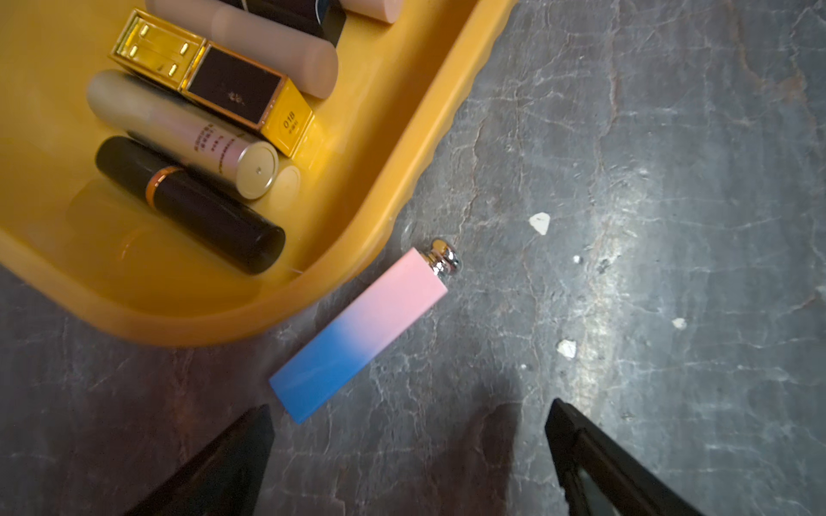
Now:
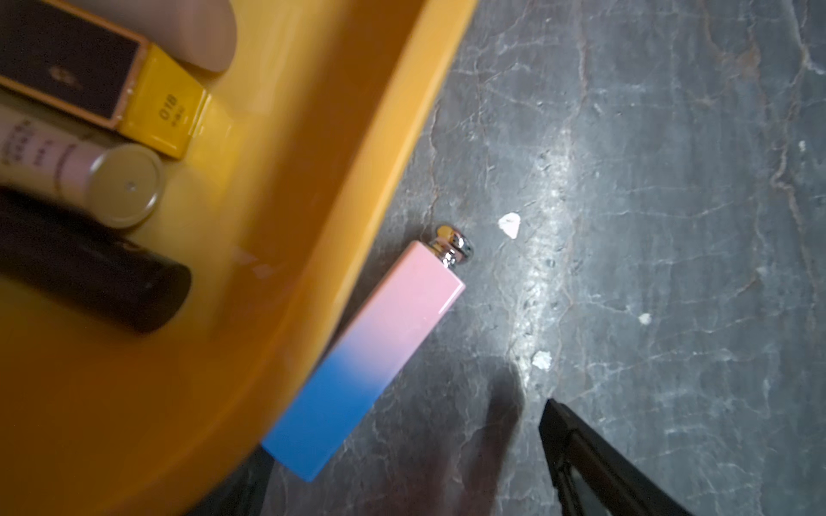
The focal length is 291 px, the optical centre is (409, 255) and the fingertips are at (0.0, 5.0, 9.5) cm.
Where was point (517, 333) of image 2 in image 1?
[543, 320]
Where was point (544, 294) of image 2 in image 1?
[571, 287]
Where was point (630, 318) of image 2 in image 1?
[662, 321]
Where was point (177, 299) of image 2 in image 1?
[275, 252]
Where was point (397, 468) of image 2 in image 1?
[424, 426]
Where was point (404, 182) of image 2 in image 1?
[449, 182]
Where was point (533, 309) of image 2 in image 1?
[559, 300]
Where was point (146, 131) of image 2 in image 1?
[274, 134]
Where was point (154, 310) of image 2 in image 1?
[260, 257]
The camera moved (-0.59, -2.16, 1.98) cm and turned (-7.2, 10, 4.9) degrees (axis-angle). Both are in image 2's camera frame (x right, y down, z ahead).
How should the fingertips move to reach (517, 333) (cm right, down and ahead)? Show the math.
Match in image 1: (543, 320)
Lens distortion: small
Corrected for the turn = (543, 320) rotated by (7.2, -10, -4.9) degrees = (487, 271)
Disparity in y = 271 - 333 = -62 px
Pixels from centre = 271 - 255 = 16 px
Depth = (focal length × move down - pixels from centre × move ahead) / disparity = (291 × (-2.16) - 16 × 1.98) / (-62) = (-628.56 - 31.68) / (-62) = -660.24 / (-62) = 10.6 cm
Right of the camera ≈ 4.0 cm
Down from the camera ≈ 2.7 cm
From the fingertips = (right, down, depth) - fingertips = (4.0, 2.7, 10.6) - (0.0, 5.0, 9.5) = (4.0, -2.3, 1.1) cm
Between the fingers? no
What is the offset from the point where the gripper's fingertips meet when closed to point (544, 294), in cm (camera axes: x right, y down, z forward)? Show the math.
Match in image 1: (571, 287)
Lens distortion: small
Corrected for the turn = (571, 287) rotated by (7.2, -10, -4.9) degrees = (510, 238)
Disparity in y = 238 - 294 = -56 px
Pixels from centre = 238 - 255 = -17 px
Depth = (focal length × move down - pixels from centre × move ahead) / disparity = (291 × (-2.16) - (-17) × 1.98) / (-56) = (-628.56 - (-33.66)) / (-56) = -594.9 / (-56) = 10.6 cm
Right of the camera = (x - centre x) × depth / focal length = (544 - 409) × 10.6 / 291 = 4.9 cm
Down from the camera = (y - centre y) × depth / focal length = (294 - 255) × 10.6 / 291 = 1.4 cm
From the fingertips = (right, down, depth) - fingertips = (4.9, 1.4, 10.6) - (0.0, 5.0, 9.5) = (4.9, -3.6, 1.1) cm
Between the fingers? no
